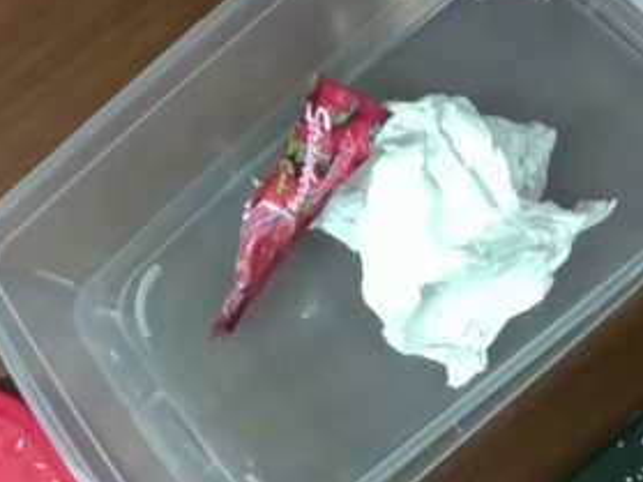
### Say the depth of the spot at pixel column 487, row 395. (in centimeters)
Depth: 25.9 cm.

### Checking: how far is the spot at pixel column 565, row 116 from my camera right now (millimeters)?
Approximately 374 mm.

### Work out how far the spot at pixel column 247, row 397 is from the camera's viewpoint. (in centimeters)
Close to 37.2 cm.

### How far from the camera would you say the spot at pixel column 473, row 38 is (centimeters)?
Somewhere near 39.6 cm.

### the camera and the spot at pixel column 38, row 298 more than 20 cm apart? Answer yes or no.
Yes.

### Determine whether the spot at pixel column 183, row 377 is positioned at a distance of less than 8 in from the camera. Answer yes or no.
No.

